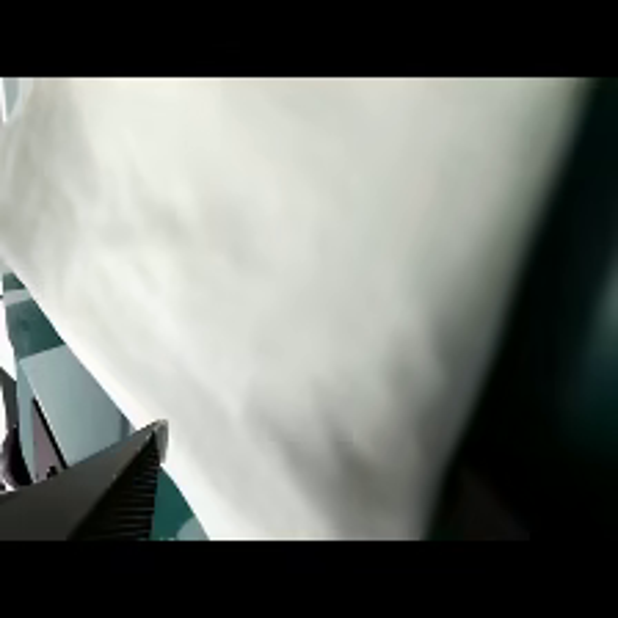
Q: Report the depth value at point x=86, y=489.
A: Roughly 124 millimetres.
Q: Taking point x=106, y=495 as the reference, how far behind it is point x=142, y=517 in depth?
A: Point x=142, y=517 sits 22 millimetres further back.
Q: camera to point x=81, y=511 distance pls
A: Close to 118 millimetres.
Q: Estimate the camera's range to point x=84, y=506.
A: Approximately 119 millimetres.
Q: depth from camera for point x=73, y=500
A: 119 millimetres from the camera.
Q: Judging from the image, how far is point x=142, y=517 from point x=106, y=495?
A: Best guess: 25 millimetres.
